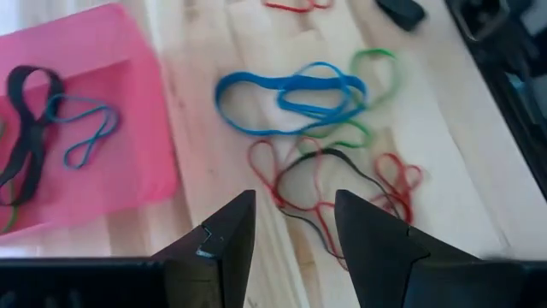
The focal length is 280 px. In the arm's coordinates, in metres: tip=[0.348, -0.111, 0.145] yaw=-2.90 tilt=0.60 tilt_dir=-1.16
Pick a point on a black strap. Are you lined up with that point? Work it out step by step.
Black strap: pixel (29, 144)
Spot straight below the gripper: (306, 215)
Error right in the image ≈ -0.294 m
Error up in the image ≈ 0.076 m
Image right, in the arm's axes = (cos(yaw), sin(yaw)) = (cos(-2.90), sin(-2.90)) = (-0.971, -0.239)
Image up, in the arm's axes = (-sin(yaw), cos(yaw)) = (0.239, -0.971)
Move = error right * image right + error up * image up = -0.294 * (-0.971, -0.239) + 0.076 * (0.239, -0.971) = (0.304, -0.004) m
New position = tip + move = (0.348, -0.111) + (0.304, -0.004) = (0.652, -0.115) m
Distance to move = sqrt(0.304^2 + (-0.004)^2) = 0.304 m
Lined up (within 0.02 m)? 0.304 >= 0.02, so no
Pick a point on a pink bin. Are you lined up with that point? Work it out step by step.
Pink bin: pixel (90, 45)
Spot straight below the gripper: (306, 215)
Error right in the image ≈ -0.217 m
Error up in the image ≈ 0.171 m
Image right, in the arm's axes = (cos(yaw), sin(yaw)) = (cos(-2.90), sin(-2.90)) = (-0.971, -0.239)
Image up, in the arm's axes = (-sin(yaw), cos(yaw)) = (0.239, -0.971)
Move = error right * image right + error up * image up = -0.217 * (-0.971, -0.239) + 0.171 * (0.239, -0.971) = (0.252, -0.114) m
New position = tip + move = (0.348, -0.111) + (0.252, -0.114) = (0.600, -0.225) m
Distance to move = sqrt(0.252^2 + (-0.114)^2) = 0.277 m
Lined up (within 0.02 m)? 0.277 >= 0.02, so no
